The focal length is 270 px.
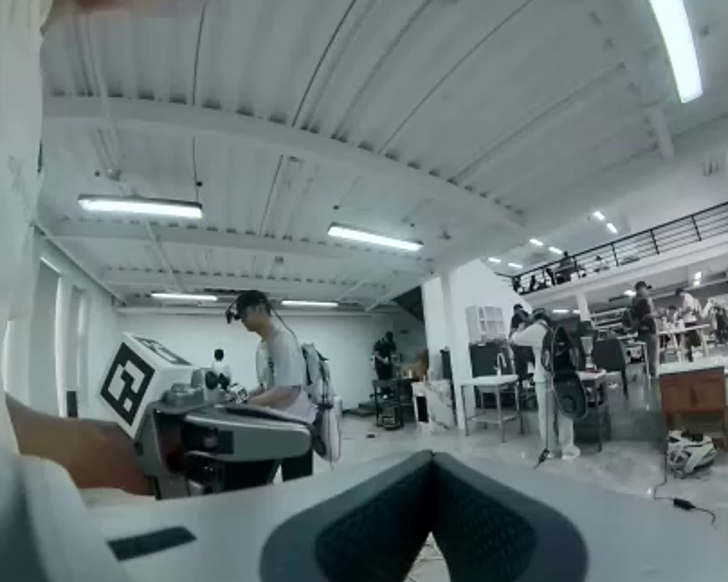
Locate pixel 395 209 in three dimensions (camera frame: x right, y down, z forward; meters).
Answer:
(0.357, -0.982, 3.237)

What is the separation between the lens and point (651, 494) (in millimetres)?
906

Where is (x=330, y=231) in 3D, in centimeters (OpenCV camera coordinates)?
(-36.7, -63.8, 297.9)

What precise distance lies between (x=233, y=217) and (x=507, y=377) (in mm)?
4135

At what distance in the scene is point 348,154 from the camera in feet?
7.192

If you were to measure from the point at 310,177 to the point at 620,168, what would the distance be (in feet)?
10.842

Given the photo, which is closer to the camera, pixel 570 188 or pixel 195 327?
pixel 570 188

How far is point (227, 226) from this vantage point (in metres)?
3.446

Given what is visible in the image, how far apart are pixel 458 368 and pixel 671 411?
10.220ft

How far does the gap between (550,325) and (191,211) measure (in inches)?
141.80

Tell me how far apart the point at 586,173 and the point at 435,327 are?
12.052 feet

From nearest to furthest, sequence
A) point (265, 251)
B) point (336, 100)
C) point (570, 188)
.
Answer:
point (336, 100) < point (570, 188) < point (265, 251)

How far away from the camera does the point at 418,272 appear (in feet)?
15.654

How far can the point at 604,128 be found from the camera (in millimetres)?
1633

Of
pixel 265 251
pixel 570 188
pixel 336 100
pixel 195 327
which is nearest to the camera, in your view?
pixel 336 100

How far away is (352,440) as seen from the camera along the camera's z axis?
13.401ft

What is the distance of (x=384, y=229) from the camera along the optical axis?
372.4 centimetres

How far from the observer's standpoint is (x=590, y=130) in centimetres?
170.9

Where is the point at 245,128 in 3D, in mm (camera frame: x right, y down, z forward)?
(-897, -1161, 1847)

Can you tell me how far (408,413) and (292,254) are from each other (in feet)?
12.176

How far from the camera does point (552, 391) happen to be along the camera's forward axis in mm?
2174

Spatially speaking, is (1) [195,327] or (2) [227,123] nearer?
(2) [227,123]

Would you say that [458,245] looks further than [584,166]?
Yes
